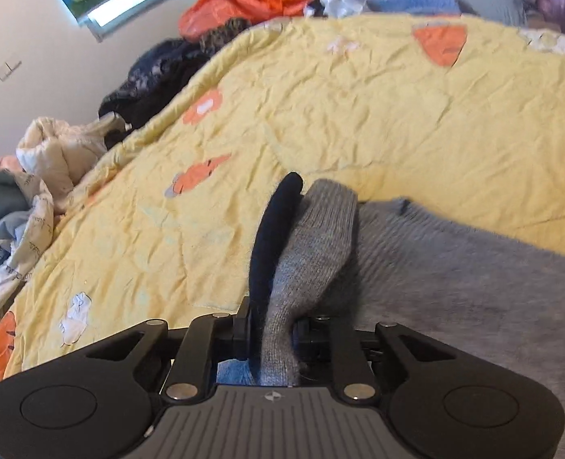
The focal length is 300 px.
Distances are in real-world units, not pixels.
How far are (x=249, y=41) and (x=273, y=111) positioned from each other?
305mm

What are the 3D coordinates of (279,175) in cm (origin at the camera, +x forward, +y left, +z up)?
(29.7, 0.3, 5.3)

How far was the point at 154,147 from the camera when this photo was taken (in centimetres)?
49.0

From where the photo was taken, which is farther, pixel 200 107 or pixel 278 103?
pixel 200 107

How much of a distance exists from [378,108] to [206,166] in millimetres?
215

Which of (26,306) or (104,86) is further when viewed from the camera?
(104,86)

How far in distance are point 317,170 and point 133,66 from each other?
0.955 m

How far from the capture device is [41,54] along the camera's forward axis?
47.31 inches

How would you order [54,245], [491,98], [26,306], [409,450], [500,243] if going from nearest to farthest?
[409,450] → [500,243] → [491,98] → [26,306] → [54,245]

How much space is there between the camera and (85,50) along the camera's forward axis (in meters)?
1.407

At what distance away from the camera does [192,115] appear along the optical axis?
50.5 cm

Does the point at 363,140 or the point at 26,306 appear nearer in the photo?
the point at 363,140

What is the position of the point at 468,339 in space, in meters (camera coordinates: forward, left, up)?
(0.127, -0.096, -0.056)

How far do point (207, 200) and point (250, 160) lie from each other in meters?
0.065

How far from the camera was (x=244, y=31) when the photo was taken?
2.194ft

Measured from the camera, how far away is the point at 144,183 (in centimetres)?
41.5

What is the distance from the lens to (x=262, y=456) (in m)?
0.040

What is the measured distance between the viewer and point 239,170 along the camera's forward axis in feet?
1.063

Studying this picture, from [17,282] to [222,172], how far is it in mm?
454

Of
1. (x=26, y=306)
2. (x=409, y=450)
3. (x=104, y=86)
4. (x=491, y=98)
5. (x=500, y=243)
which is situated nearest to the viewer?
(x=409, y=450)

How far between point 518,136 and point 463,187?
9.4cm

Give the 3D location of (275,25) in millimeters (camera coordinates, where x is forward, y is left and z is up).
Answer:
(567, 12, 457)

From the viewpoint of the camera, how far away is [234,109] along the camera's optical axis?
43.4 centimetres
